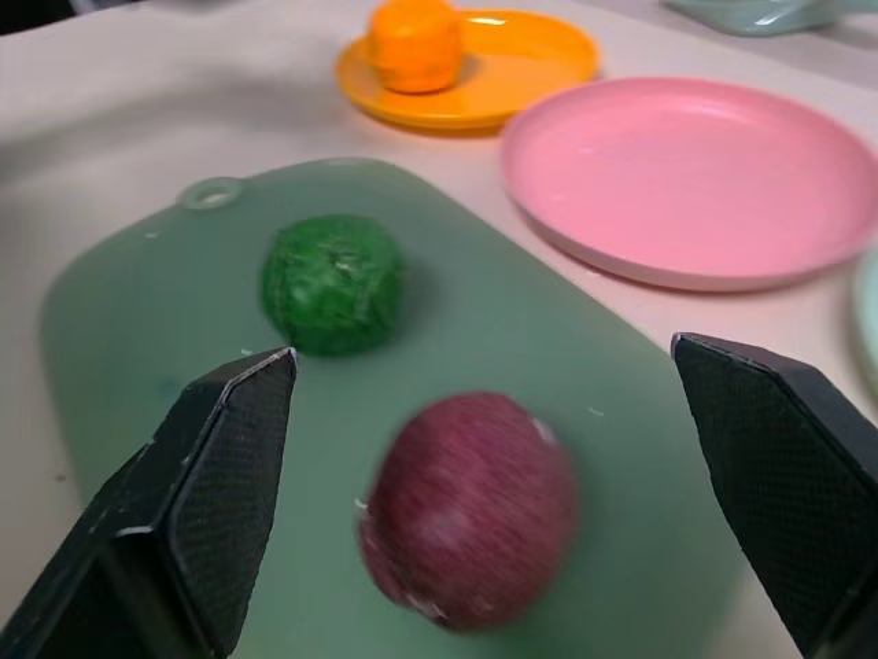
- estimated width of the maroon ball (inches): 2.1
